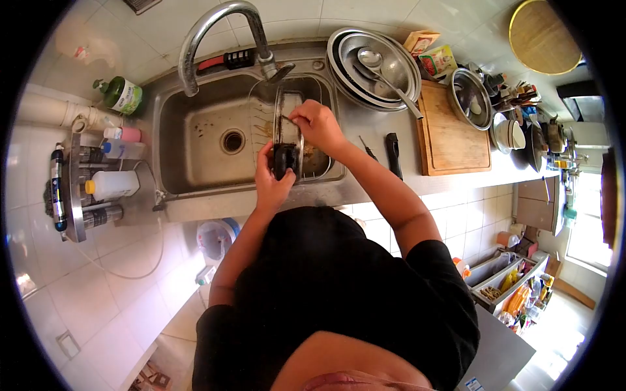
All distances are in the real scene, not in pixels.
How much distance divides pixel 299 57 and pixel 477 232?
7.517 ft

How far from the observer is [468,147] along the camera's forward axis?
55.2 cm

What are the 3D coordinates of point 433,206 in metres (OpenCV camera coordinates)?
(1.073, 0.045, 1.489)

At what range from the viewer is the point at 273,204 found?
1.201ft

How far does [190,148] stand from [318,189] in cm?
59.9

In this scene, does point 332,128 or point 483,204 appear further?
point 483,204

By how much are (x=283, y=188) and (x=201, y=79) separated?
0.50 metres

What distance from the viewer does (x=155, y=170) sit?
55.0 centimetres

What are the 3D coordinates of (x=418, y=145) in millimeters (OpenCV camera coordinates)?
(367, -187, 581)

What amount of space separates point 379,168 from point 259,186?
224 mm

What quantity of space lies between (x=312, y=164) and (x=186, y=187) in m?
0.54

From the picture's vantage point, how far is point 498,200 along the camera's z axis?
1.57 meters

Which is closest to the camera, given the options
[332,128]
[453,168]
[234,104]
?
[332,128]

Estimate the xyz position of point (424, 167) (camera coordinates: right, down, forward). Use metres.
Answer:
(0.376, -0.111, 0.572)

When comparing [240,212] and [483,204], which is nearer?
[240,212]

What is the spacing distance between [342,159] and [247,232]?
0.22m

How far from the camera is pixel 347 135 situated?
565 mm

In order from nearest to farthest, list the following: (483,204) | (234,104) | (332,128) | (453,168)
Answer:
(332,128) < (453,168) < (234,104) < (483,204)

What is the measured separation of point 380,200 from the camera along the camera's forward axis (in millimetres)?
350

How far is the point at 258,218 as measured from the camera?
1.208ft

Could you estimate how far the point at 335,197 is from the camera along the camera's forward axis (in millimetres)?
595

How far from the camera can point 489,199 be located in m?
1.57

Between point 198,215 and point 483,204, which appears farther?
point 483,204
